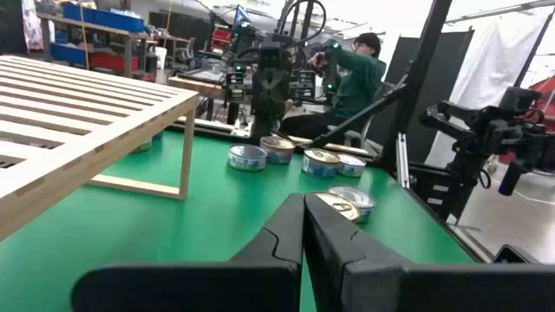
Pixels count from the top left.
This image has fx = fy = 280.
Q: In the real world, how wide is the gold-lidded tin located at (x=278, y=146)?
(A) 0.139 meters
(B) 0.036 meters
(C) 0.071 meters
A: C
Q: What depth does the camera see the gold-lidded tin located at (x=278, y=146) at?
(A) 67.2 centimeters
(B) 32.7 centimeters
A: A
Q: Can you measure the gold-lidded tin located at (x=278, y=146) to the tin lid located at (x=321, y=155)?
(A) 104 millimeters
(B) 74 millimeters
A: A
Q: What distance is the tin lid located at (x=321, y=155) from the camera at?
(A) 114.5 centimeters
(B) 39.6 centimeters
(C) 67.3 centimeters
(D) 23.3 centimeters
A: C
